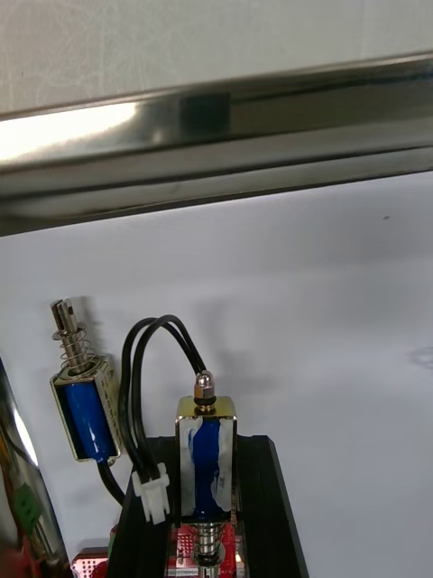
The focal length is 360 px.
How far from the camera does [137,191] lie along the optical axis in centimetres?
10.1

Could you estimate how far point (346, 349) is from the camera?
116 mm

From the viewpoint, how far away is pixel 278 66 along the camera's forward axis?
3.77 inches

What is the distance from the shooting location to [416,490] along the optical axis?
5.20 inches

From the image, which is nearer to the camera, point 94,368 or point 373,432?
point 94,368

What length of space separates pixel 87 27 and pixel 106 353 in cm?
9.3

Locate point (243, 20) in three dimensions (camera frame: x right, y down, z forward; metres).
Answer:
(0.009, -0.069, 0.093)

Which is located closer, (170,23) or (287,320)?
(170,23)

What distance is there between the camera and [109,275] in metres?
0.107

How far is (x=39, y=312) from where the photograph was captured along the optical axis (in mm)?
109

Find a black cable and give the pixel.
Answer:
(138, 370)

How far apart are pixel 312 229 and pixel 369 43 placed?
5.2 centimetres

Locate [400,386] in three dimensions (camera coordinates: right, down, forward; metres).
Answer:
(0.066, 0.037, 0.120)

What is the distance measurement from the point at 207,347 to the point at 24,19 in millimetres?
104

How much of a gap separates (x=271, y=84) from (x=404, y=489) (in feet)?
0.487

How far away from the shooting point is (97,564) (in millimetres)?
133

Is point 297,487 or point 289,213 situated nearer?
point 289,213

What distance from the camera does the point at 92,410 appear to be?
98 millimetres
